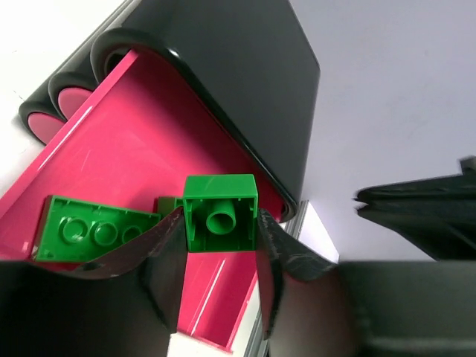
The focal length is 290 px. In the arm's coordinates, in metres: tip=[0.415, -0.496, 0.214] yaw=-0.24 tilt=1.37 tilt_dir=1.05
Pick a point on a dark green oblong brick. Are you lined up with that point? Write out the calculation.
Dark green oblong brick: pixel (93, 230)
Spot straight below the gripper: (221, 214)
Gap right in the picture ≈ -0.037 m
Gap up in the picture ≈ -0.009 m
Picture right, in the arm's axes = (cos(yaw), sin(yaw)) = (cos(-0.24), sin(-0.24)) = (0.971, -0.238)
Picture up, in the arm's axes = (-sin(yaw), cos(yaw)) = (0.238, 0.971)
Move = gap right × picture right + gap up × picture up = -0.037 × (0.971, -0.238) + (-0.009) × (0.238, 0.971) = (-0.038, 0.000) m
Target = tip + move = (0.415, -0.496) + (-0.038, 0.000) = (0.377, -0.496) m
Distance to move = √((-0.038)² + 0.000²) = 0.038 m
Lined up (within 0.02 m)? 0.038 ≥ 0.02, so no
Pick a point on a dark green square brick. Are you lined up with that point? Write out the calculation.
Dark green square brick: pixel (221, 210)
Spot straight below the gripper: (221, 214)
Gap right in the picture ≈ -0.017 m
Gap up in the picture ≈ -0.004 m
Picture right, in the arm's axes = (cos(yaw), sin(yaw)) = (cos(-0.24), sin(-0.24)) = (0.971, -0.238)
Picture up, in the arm's axes = (-sin(yaw), cos(yaw)) = (0.238, 0.971)
Move = gap right × picture right + gap up × picture up = -0.017 × (0.971, -0.238) + (-0.004) × (0.238, 0.971) = (-0.017, 0.000) m
Target = tip + move = (0.415, -0.496) + (-0.017, 0.000) = (0.398, -0.496) m
Distance to move = √((-0.017)² + 0.000²) = 0.017 m
Lined up (within 0.02 m)? 0.017 < 0.02, so yes
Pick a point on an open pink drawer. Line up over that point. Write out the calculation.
Open pink drawer: pixel (126, 141)
Spot straight below the gripper: (221, 214)
Gap right in the picture ≈ -0.024 m
Gap up in the picture ≈ 0.050 m
Picture right, in the arm's axes = (cos(yaw), sin(yaw)) = (cos(-0.24), sin(-0.24)) = (0.971, -0.238)
Picture up, in the arm's axes = (-sin(yaw), cos(yaw)) = (0.238, 0.971)
Move = gap right × picture right + gap up × picture up = -0.024 × (0.971, -0.238) + 0.050 × (0.238, 0.971) = (-0.011, 0.054) m
Target = tip + move = (0.415, -0.496) + (-0.011, 0.054) = (0.404, -0.442) m
Distance to move = √((-0.011)² + 0.054²) = 0.055 m
Already lined up (within 0.02 m)? 0.055 ≥ 0.02, so no
